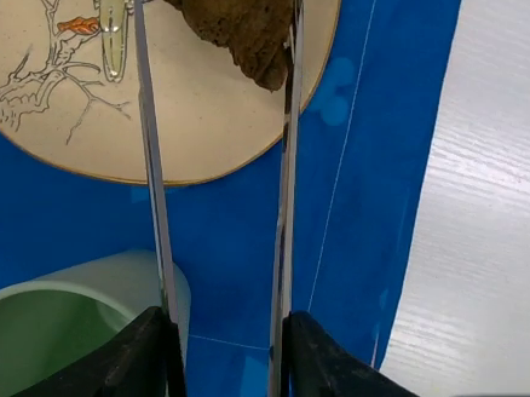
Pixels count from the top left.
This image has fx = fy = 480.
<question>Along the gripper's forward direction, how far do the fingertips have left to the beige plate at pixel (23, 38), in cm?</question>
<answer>approximately 16.8cm</answer>
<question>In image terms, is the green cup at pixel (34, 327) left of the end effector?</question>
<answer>yes</answer>
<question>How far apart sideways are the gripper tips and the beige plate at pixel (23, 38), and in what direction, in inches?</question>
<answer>4.4in to the left</answer>
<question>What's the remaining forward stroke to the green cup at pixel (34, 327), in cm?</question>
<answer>approximately 3.1cm</answer>
